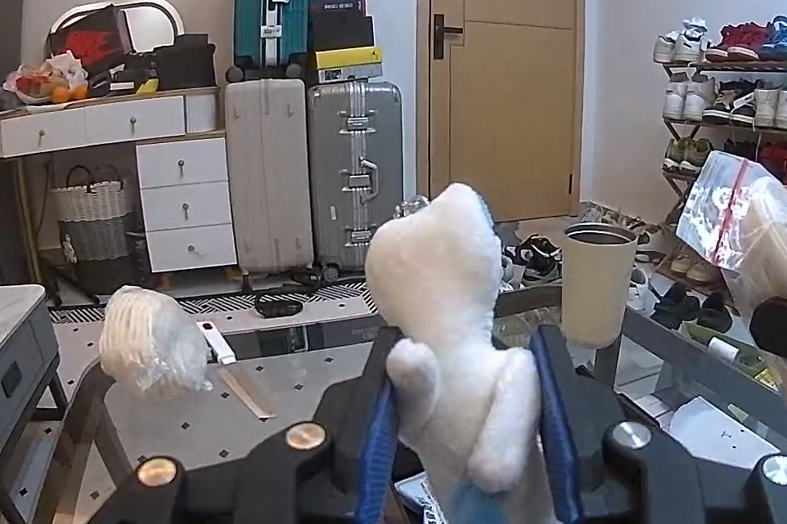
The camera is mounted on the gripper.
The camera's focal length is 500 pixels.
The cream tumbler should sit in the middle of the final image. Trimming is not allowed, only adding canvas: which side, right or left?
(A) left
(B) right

(B)

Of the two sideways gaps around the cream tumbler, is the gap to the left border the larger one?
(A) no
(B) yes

(B)

